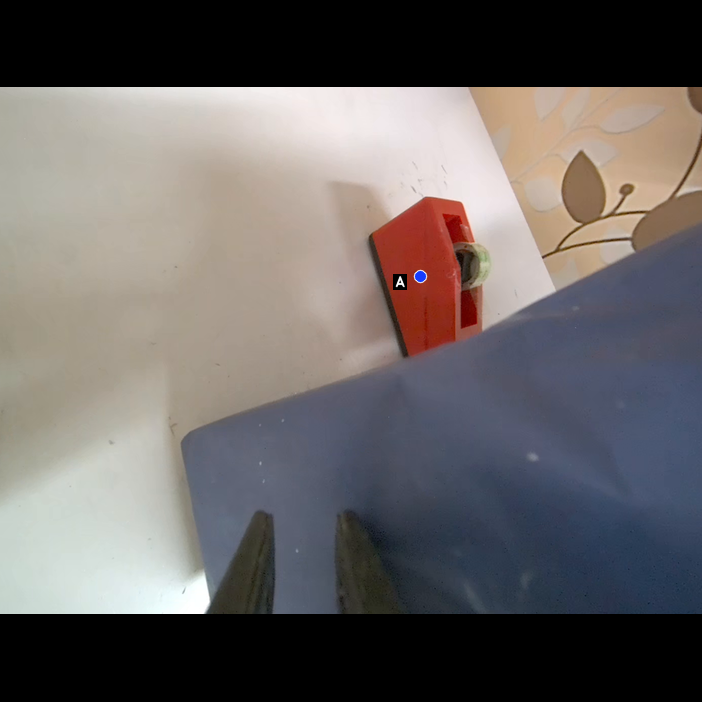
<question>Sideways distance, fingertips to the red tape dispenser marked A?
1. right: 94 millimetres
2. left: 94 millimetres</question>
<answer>1</answer>
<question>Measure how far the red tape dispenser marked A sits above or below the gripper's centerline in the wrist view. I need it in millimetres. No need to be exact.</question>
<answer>up: 4 millimetres</answer>
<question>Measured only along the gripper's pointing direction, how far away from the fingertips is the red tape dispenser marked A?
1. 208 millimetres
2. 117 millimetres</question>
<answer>1</answer>
